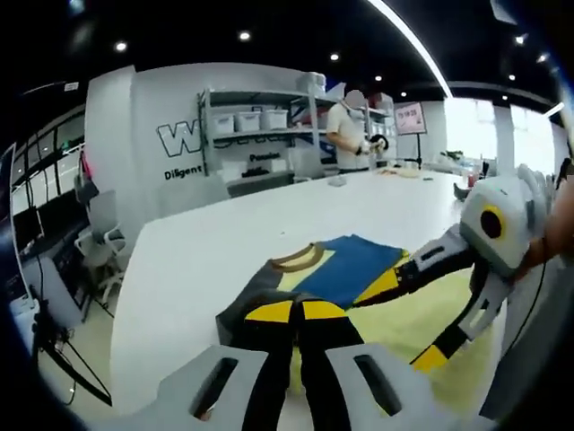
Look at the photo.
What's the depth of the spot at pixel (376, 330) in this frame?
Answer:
I'd say 20.3 centimeters.
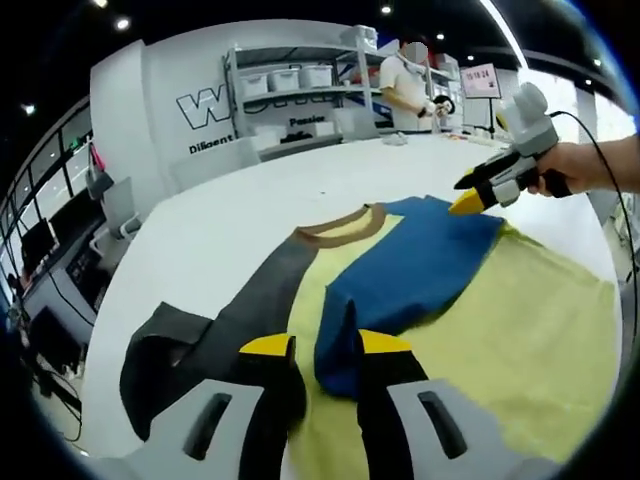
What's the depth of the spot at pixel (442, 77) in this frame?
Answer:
I'd say 267.9 centimeters.
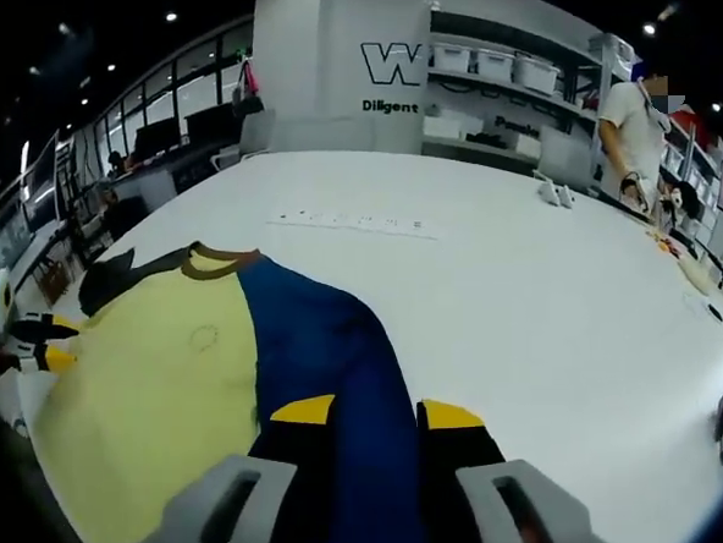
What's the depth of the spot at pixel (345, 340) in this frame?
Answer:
I'd say 21.1 centimeters.
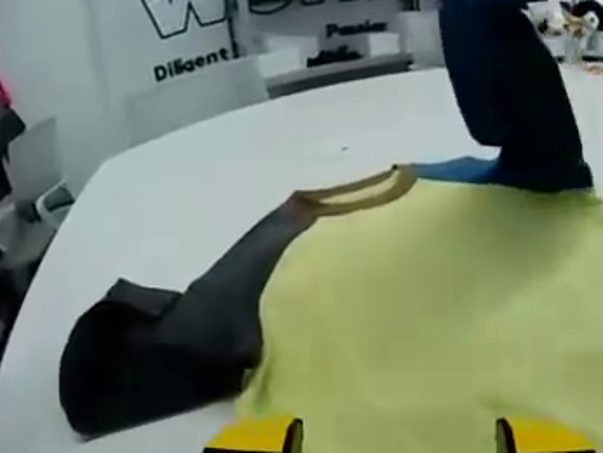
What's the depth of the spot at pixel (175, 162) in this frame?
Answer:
I'd say 66.4 centimeters.
